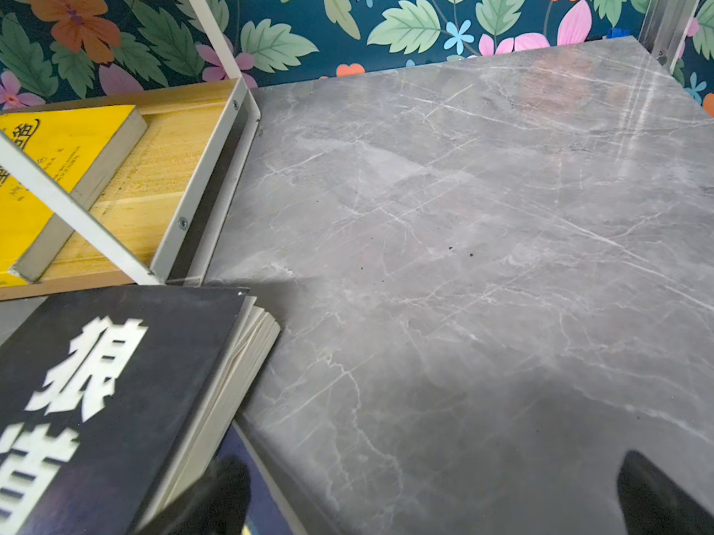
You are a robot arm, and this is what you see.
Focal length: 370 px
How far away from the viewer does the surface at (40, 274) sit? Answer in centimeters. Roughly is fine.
The surface at (40, 274) sits about 24 cm away.
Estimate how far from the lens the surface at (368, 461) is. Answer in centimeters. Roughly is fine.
The depth is 17 cm.
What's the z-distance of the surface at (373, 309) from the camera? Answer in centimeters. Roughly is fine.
I'd say 21 cm.
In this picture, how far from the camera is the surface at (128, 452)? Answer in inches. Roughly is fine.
I'd say 7 in.
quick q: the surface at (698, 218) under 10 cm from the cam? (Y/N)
N
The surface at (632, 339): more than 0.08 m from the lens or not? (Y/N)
Y
